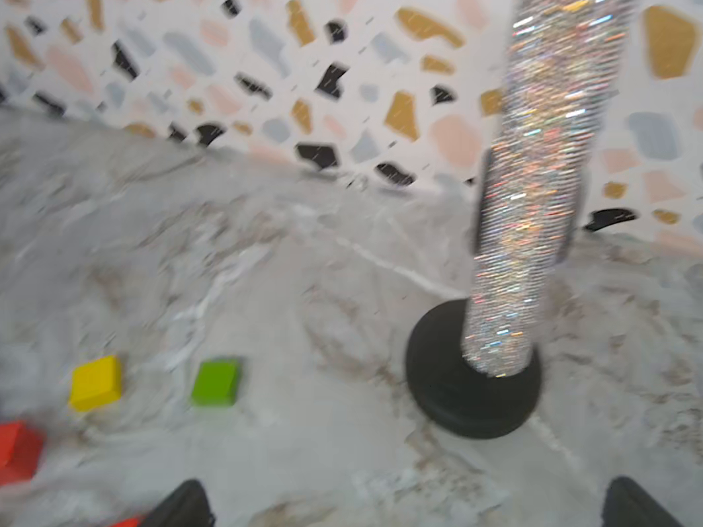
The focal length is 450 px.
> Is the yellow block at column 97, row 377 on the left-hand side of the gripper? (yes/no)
yes
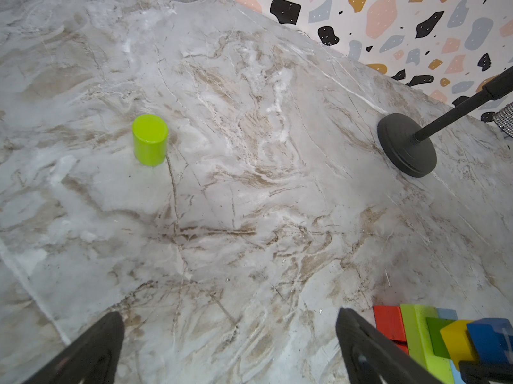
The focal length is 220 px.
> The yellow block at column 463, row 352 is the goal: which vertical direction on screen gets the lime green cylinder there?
down
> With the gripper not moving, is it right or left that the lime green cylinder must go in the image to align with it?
right
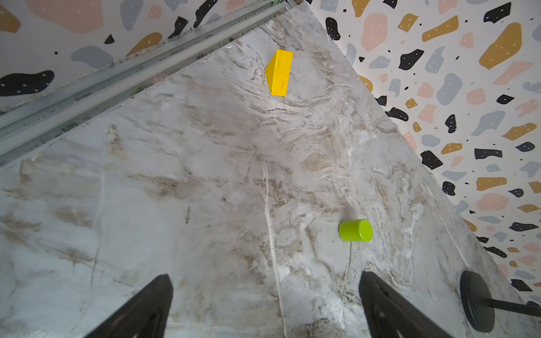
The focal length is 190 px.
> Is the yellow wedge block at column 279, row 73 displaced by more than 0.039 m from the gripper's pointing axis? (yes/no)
yes
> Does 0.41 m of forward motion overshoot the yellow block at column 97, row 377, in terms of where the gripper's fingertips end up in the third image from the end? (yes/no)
yes
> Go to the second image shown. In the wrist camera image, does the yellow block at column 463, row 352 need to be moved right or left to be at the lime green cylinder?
left
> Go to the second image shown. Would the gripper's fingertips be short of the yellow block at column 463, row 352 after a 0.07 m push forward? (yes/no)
no
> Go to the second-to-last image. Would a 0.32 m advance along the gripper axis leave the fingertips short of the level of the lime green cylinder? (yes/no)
no
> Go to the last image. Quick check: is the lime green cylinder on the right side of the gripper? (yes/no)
yes
